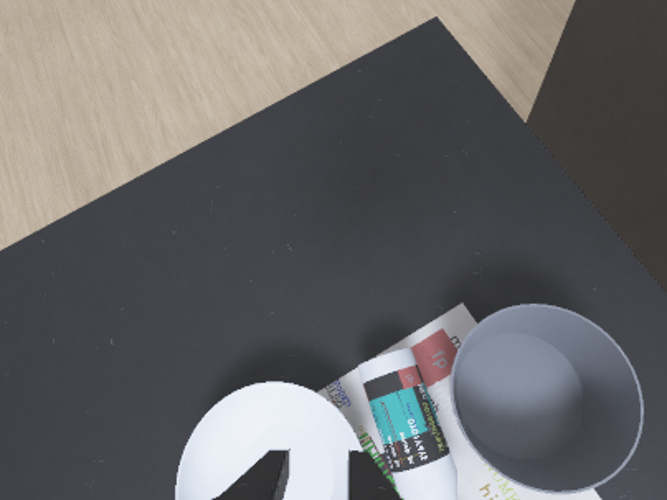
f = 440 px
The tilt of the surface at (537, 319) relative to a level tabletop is 84 degrees.
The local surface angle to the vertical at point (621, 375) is 3 degrees.
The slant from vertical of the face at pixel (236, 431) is 53 degrees.
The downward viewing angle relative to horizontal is 69 degrees.
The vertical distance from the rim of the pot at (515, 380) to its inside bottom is 79 mm.
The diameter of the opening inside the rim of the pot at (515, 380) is 123 mm.
